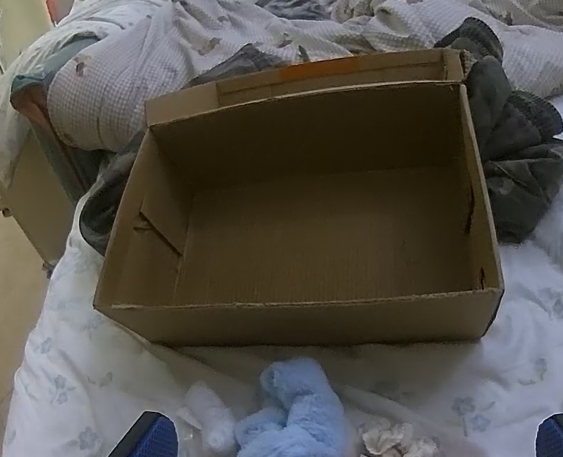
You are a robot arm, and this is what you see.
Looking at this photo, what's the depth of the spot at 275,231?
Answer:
Approx. 41.2 centimeters
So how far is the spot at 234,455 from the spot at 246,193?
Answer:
Approx. 26.7 centimeters
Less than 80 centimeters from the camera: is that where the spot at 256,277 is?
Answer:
Yes
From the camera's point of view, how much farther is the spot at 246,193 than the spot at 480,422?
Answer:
Approx. 20.5 centimeters
